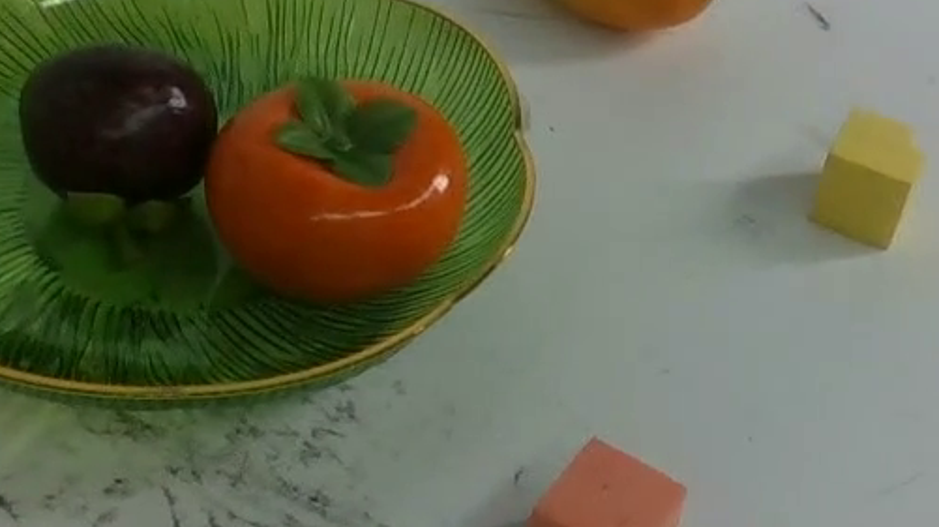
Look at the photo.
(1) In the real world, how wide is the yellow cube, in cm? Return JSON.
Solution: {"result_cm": 3.6}
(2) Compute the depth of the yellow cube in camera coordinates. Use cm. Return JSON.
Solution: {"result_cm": 66.3}
